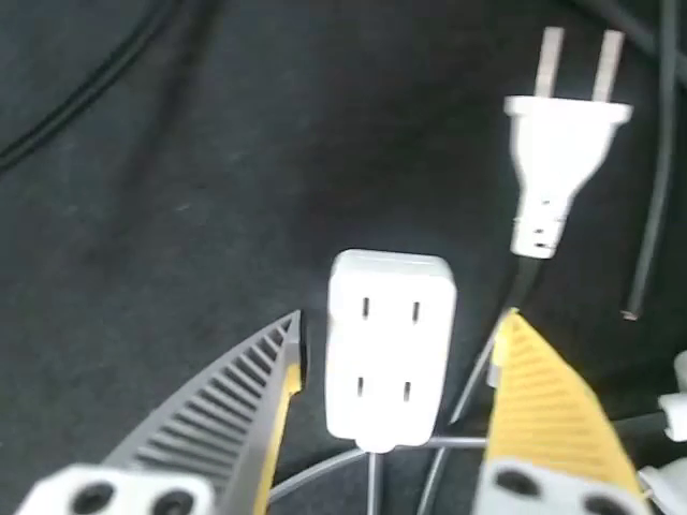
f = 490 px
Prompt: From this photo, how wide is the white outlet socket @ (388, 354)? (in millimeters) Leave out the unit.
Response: 30

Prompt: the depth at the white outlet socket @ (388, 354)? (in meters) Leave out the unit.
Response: 0.121

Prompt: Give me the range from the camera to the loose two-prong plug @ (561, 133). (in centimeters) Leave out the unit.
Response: 11.2

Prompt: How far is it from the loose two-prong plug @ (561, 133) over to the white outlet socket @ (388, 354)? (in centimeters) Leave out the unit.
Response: 6.6

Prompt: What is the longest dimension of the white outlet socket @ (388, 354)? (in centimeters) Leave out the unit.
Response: 5.4

